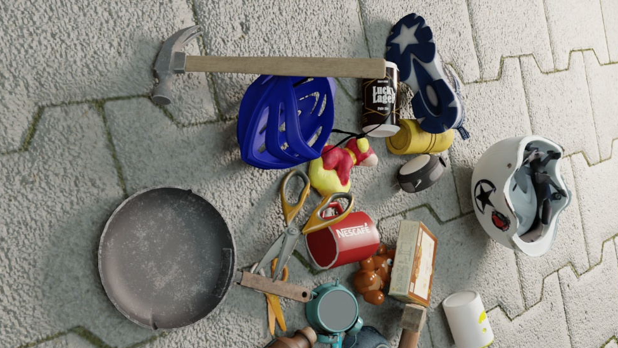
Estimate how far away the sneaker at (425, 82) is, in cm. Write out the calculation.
Edges: (404, 16), (465, 139)
Real size across the line of sight: about 27.5 cm
Size in pixels = sqrt((465 - 404)^2 + (139 - 16)^2) = 137 px
Focal length: about 580 px
Depth = focal length * real size / size in pixels = 580 * 27.5 / 137 = 116.4 cm
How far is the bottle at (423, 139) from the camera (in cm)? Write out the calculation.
Edges: (385, 138), (453, 138)
Real size across the line of sight: about 13.8 cm
Size in pixels = 453 - 385 = 68 px
Depth = focal length * real size / size in pixels = 580 * 13.8 / 68 = 117.7 cm
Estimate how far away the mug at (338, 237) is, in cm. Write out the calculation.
Edges: (304, 237), (380, 237)
Real size across the line of sight: about 13.1 cm
Size in pixels = 380 - 304 = 76 px
Depth = focal length * real size / size in pixels = 580 * 13.1 / 76 = 100.0 cm
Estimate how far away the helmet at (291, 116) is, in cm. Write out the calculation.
Edges: (237, 121), (334, 121)
Real size across the line of sight: about 14.9 cm
Size in pixels = 334 - 237 = 97 px
Depth = focal length * real size / size in pixels = 580 * 14.9 / 97 = 89.1 cm
